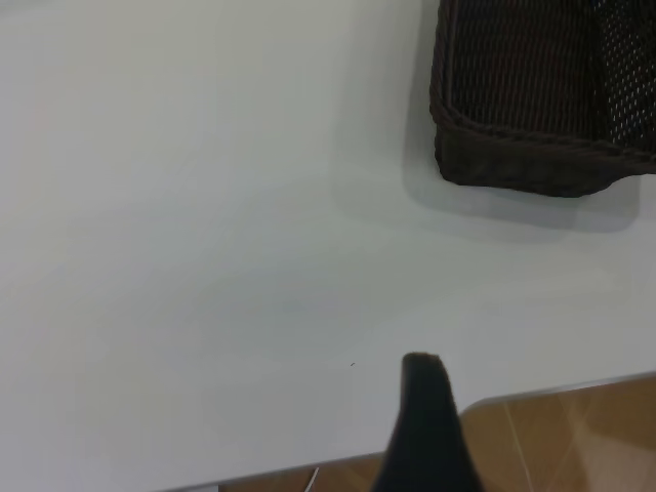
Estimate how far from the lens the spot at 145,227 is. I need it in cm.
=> Estimated at 53.0 centimetres.
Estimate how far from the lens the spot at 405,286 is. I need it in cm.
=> Estimated at 51.2 centimetres.
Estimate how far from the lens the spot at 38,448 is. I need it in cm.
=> Estimated at 44.9 centimetres.
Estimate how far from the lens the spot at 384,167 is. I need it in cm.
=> Estimated at 56.3 centimetres.
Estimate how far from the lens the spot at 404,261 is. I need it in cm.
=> Estimated at 52.2 centimetres.
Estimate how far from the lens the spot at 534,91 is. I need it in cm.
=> Estimated at 59.1 centimetres.
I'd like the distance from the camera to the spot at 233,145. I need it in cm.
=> Approximately 57.0 centimetres.
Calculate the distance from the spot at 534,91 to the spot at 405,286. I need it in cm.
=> About 23.4 centimetres, straight-line.
